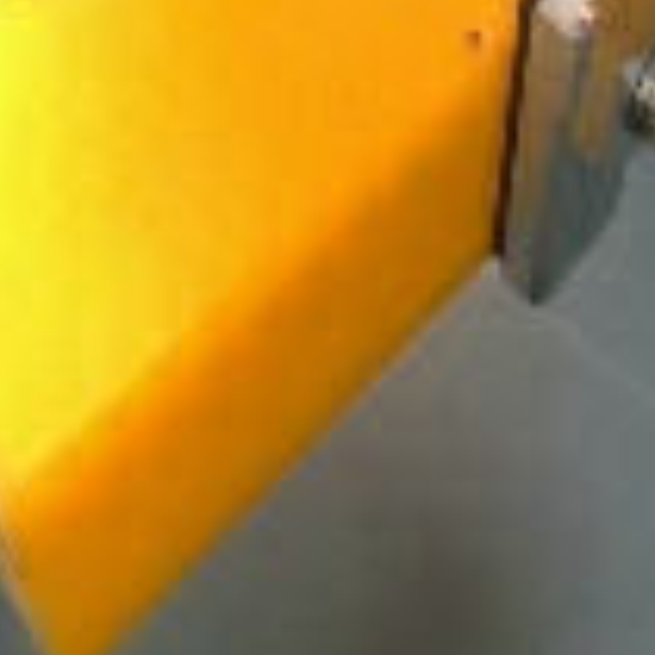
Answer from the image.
Of the spot at pixel [171, 352] and the spot at pixel [190, 46], which sits deeper in the scene? the spot at pixel [190, 46]
Could you figure out which of the spot at pixel [383, 489] and the spot at pixel [46, 115] is farther away? the spot at pixel [383, 489]
How far away from the viewer does the spot at pixel [495, 389] sit in cm? approximately 29.7 cm
Is the spot at pixel [421, 352] less than 70 cm away from where the picture was taken? yep
Estimate the distance from the camera to the spot at pixel [134, 196]. Give it in cm. approximately 11.2 cm
